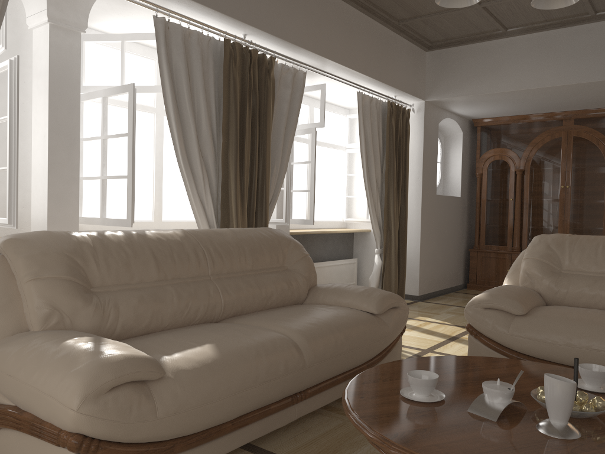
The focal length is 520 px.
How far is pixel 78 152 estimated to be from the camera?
129 inches

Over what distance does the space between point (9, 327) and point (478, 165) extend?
248 inches

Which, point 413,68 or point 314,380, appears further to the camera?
point 413,68

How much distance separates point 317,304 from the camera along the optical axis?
3131 millimetres

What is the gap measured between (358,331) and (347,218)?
395 cm

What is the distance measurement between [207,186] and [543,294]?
2337mm

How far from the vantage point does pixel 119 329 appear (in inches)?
84.6

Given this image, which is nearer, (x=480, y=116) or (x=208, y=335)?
(x=208, y=335)

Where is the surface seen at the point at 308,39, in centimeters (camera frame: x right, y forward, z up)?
(5, 422, 151)

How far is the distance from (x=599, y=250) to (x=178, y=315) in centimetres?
261

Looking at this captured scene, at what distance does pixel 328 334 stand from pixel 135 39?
252cm

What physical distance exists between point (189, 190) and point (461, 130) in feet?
15.0

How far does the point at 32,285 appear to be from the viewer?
1966 mm

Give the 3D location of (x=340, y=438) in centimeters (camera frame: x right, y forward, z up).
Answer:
(17, 234, -94)

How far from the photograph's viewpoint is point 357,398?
5.71 ft

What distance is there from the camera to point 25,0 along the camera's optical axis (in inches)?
125

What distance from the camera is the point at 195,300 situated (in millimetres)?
2478

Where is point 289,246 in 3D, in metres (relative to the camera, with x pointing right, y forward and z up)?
(-0.08, 3.24, -0.12)

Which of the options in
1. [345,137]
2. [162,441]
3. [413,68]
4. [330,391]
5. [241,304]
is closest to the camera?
[162,441]

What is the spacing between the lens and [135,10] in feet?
11.3

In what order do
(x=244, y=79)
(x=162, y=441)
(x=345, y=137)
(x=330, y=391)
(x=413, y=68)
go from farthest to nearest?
(x=345, y=137), (x=413, y=68), (x=244, y=79), (x=330, y=391), (x=162, y=441)

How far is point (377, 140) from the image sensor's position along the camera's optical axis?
18.0ft
